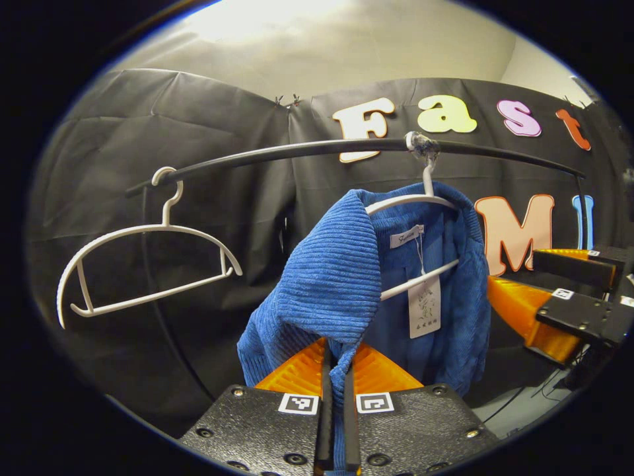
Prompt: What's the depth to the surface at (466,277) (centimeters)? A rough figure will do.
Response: It's roughly 21 cm from the lens.

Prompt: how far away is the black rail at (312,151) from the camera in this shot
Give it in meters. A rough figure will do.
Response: About 0.22 m from the camera.

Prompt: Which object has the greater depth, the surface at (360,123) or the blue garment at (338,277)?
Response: The surface at (360,123), I'd say.

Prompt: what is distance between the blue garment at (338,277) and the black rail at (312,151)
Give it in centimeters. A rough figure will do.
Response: Around 17 cm.

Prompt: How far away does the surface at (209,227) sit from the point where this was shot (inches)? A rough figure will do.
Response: The surface at (209,227) sits about 26 in away.

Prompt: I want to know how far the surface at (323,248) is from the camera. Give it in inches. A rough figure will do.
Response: I'd estimate 5 in.

